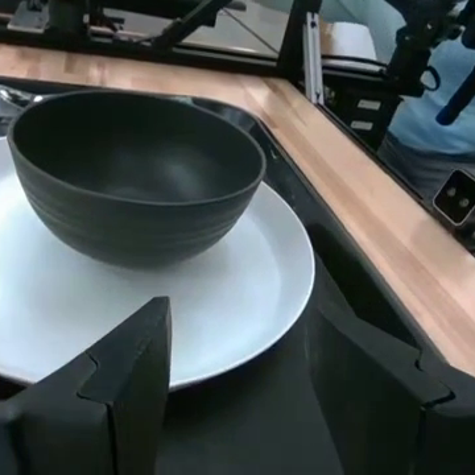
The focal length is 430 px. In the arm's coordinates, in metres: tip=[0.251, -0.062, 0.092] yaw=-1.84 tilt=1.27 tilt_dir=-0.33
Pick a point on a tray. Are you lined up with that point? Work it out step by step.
Tray: at (247, 426)
Going straight down, the gripper lands: below the image
Error right in the image: about 0.037 m
Error up in the image: about 0.040 m
Image right, in the arm's axes = (cos(yaw), sin(yaw)) = (cos(-1.84), sin(-1.84)) = (-0.266, -0.964)
Image up, in the arm's axes = (-sin(yaw), cos(yaw)) = (0.964, -0.266)
Move = error right * image right + error up * image up = 0.037 * (-0.266, -0.964) + 0.040 * (0.964, -0.266) = (0.029, -0.046) m
Goal = tip + move = (0.251, -0.062) + (0.029, -0.046) = (0.280, -0.108) m
Length of the move = sqrt(0.029^2 + (-0.046)^2) = 0.054 m
Lined up (within 0.02 m)? 0.054 >= 0.02, so no
